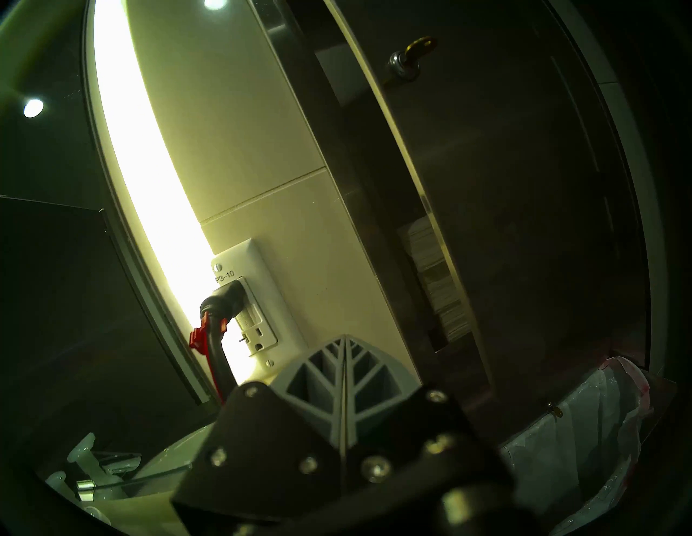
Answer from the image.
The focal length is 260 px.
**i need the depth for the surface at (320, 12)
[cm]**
22.3cm.

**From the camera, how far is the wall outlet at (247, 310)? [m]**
0.223m.

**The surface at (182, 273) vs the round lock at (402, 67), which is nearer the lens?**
The round lock at (402, 67).

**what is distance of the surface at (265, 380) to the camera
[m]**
0.237m.

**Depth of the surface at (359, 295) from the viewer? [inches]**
9.7in.

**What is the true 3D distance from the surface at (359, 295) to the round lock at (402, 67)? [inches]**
7.2in.

